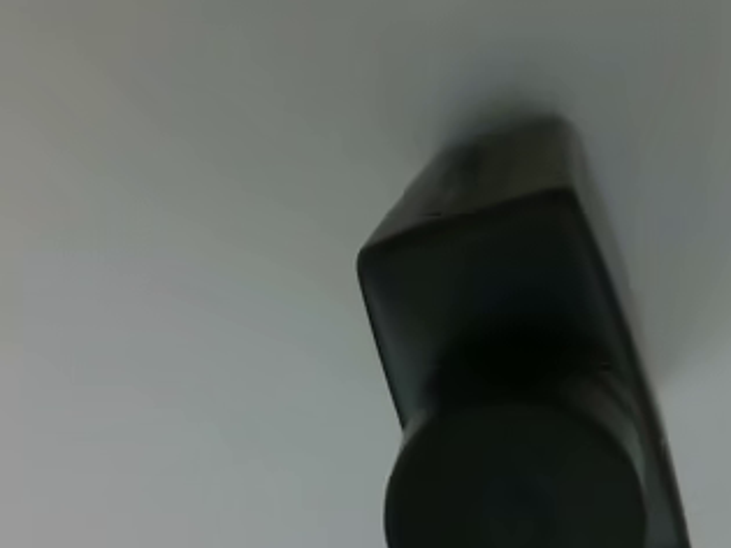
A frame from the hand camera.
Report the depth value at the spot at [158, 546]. Around 32 centimeters.
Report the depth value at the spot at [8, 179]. Around 31 centimeters.
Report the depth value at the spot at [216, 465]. Around 32 centimeters.
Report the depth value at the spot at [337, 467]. Around 31 centimeters.
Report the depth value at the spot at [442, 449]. Around 17 centimeters.
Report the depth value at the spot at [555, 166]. Around 21 centimeters.
